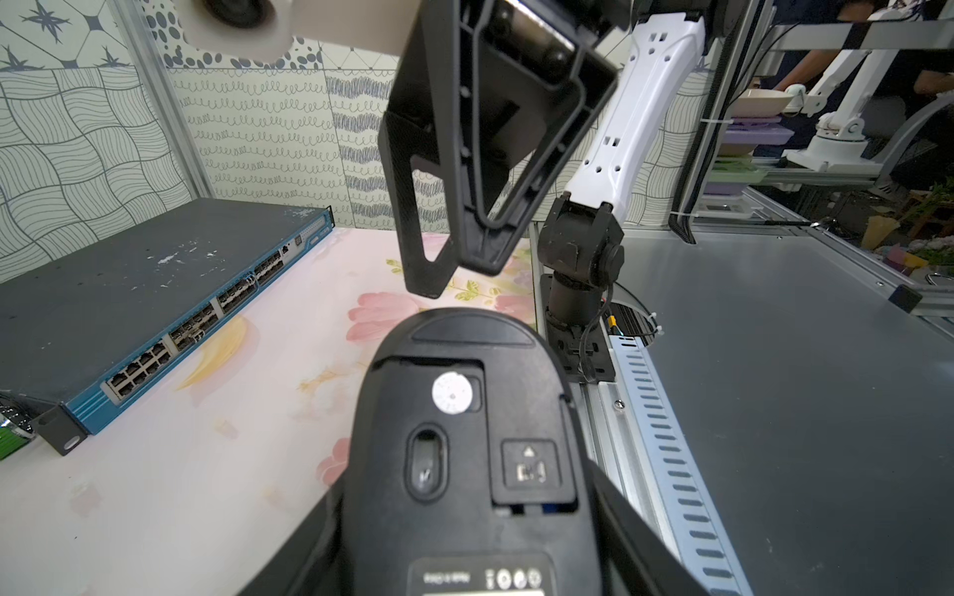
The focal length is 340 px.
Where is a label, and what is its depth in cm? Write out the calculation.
Position in the image: (482, 574)
Edge pixels: (409, 574), (551, 574)
Apparent span = 551 − 409 = 142 px
Physical span ≈ 2.6 cm
Distance = focal length × physical span / apparent span = 340 × 2.6 / 142 = 6.2 cm
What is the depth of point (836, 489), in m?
0.277
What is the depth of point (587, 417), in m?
0.335
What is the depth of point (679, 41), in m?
0.324
